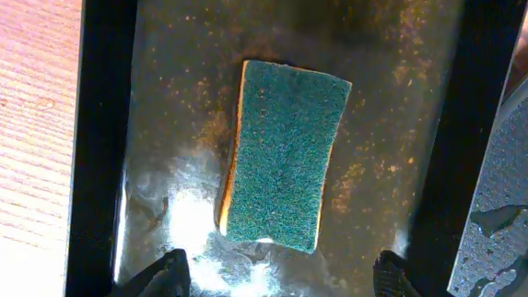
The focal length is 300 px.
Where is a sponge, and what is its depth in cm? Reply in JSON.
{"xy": [293, 98], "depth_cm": 13.9}
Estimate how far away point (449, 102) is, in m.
0.168
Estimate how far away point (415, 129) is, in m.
0.175
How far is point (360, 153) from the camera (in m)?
0.175
